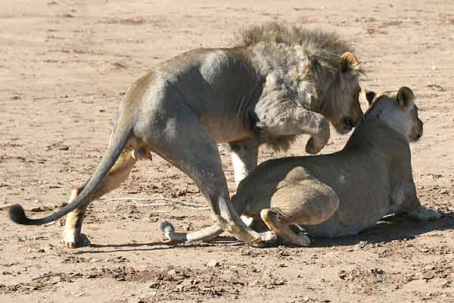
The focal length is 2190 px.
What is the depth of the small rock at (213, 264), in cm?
1468.7
